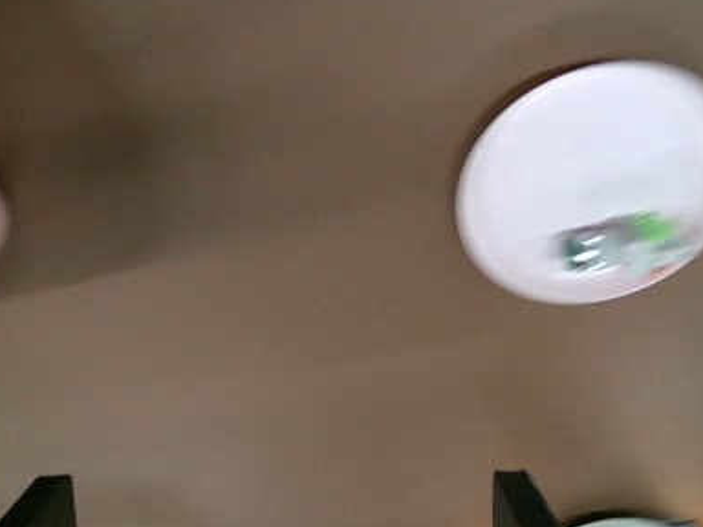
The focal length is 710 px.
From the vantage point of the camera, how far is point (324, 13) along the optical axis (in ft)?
1.414

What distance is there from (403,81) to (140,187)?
0.201 meters

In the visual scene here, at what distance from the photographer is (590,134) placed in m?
0.470

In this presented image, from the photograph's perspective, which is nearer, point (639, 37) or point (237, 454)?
point (639, 37)

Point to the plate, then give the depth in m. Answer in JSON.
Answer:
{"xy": [603, 143], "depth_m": 0.475}

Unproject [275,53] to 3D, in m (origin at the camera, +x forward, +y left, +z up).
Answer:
(0.446, 0.049, 0.134)

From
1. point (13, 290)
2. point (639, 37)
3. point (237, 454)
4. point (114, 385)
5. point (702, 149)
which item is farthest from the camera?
point (237, 454)

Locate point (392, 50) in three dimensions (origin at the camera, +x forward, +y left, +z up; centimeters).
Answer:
(44.4, -2.6, 13.5)

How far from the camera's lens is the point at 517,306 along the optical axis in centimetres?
55.9

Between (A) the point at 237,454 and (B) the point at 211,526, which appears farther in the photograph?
(B) the point at 211,526

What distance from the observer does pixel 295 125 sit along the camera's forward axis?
0.473 meters

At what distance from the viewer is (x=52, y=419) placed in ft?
2.092

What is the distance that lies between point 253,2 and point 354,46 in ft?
0.223

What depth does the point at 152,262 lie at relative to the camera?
53.8cm

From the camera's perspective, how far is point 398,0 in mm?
427

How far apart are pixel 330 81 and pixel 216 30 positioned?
79 millimetres

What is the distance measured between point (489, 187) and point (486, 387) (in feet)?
0.648

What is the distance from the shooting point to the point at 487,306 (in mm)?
560
